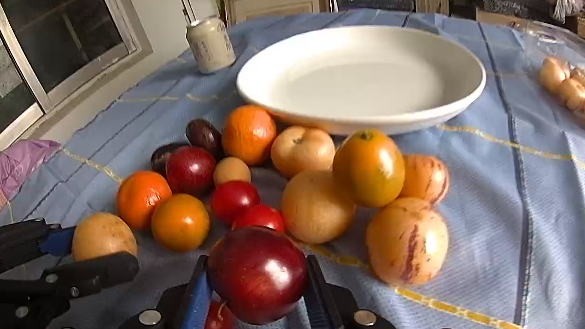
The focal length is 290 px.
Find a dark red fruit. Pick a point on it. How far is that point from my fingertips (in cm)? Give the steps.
Where the fingertips would meet: at (258, 271), depth ≈ 12.9 cm
Dark red fruit: at (191, 166), depth ≈ 20.7 cm
Forward = object depth - fingertip depth = 20.7 - 12.9 = 7.8 cm
Right of the fingertips ≈ -4.8 cm
Down from the fingertips ≈ -5.6 cm
Distance = sqrt(forward^2 + right^2 + down^2) = sqrt(7.8^2 + (-4.8)^2 + (-5.6)^2) = 10.7 cm
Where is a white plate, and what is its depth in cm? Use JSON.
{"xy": [339, 80], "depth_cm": 29.1}
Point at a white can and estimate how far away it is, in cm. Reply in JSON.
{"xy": [207, 36], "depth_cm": 38.9}
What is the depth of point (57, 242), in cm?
16.0
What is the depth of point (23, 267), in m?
0.236
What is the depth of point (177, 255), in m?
0.188
